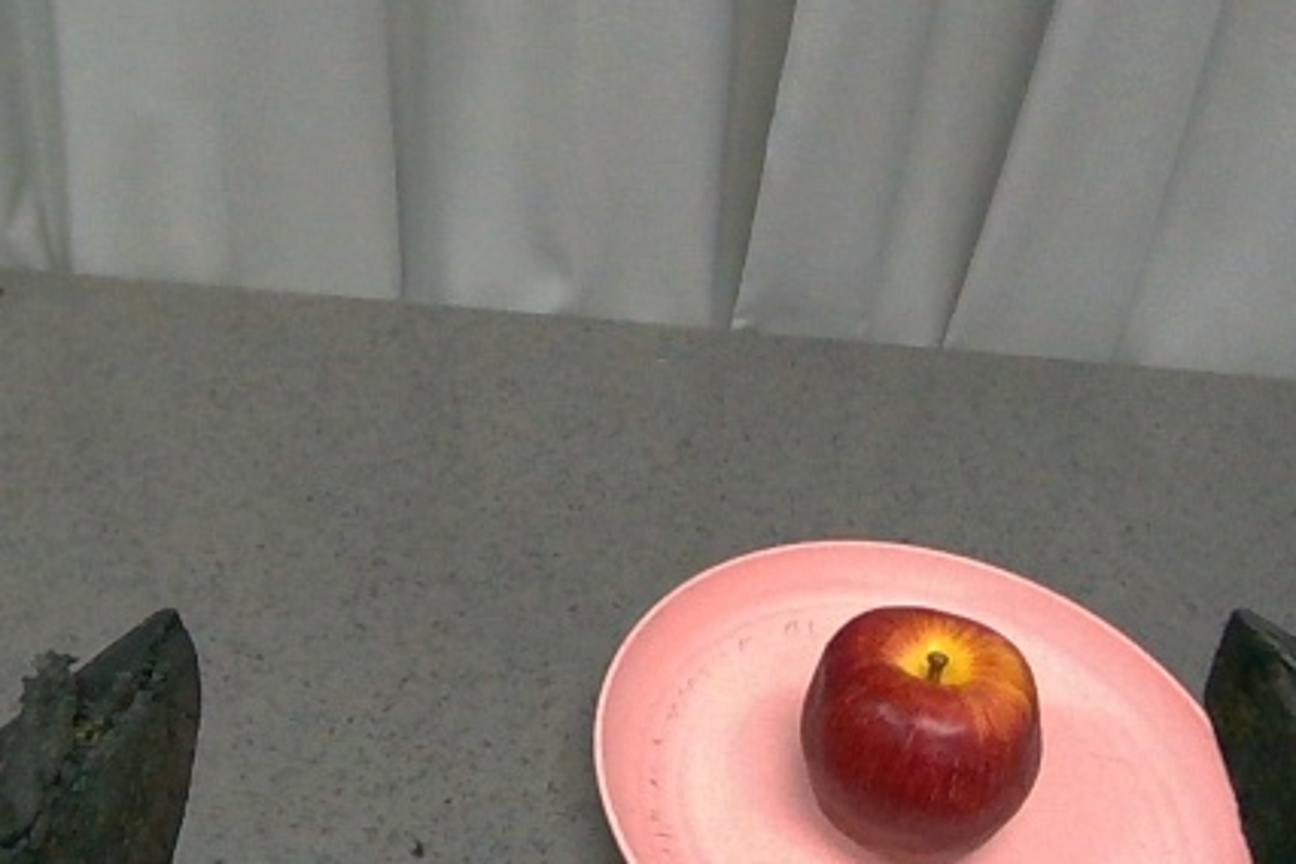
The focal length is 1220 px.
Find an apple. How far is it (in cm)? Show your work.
Location: (923, 701)
Opposite edges: (881, 854), (961, 615)
Apparent size = √((961 − 881)² + (854 − 615)²) = 252 px
True size ≈ 8.2 cm
Distance from the camera = focal length × true size ÷ apparent size = 1220 × 8.2 ÷ 252 = 39.7 cm
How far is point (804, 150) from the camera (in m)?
0.67
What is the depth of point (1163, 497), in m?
0.61
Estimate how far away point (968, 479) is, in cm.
61.4
